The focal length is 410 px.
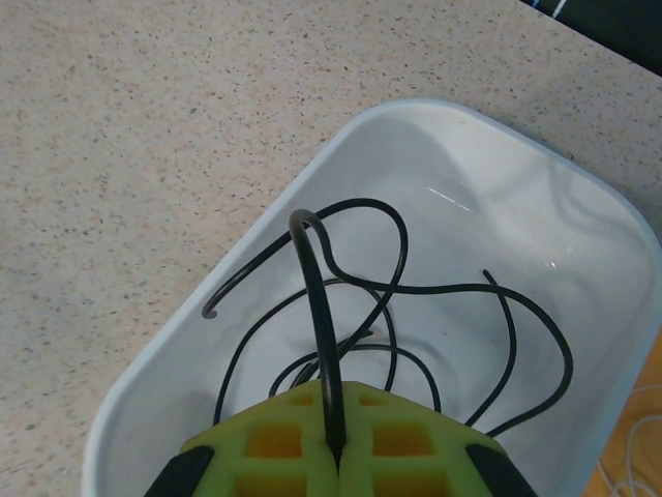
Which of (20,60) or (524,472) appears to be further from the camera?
(20,60)

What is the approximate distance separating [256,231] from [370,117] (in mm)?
82

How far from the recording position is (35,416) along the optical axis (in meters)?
0.216

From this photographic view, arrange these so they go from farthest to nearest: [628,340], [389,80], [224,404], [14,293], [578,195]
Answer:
[389,80] → [14,293] → [224,404] → [578,195] → [628,340]

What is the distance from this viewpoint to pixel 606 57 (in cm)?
30.1

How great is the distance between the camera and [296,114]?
284 millimetres

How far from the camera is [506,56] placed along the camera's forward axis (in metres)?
0.302

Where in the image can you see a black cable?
(320, 300)

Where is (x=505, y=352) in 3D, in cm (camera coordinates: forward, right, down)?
(22.1, 9.5, 5.5)

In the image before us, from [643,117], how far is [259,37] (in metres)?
0.286

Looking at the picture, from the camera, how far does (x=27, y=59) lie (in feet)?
0.988

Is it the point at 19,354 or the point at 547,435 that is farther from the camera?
the point at 19,354

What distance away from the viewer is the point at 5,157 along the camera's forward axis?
0.892ft

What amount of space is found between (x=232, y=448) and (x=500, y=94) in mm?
301

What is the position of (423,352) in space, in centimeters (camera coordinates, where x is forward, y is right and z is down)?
(22.4, 5.0, 5.5)

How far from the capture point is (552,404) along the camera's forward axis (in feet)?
0.596

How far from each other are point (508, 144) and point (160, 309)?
0.211m

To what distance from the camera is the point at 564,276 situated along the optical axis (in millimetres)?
222
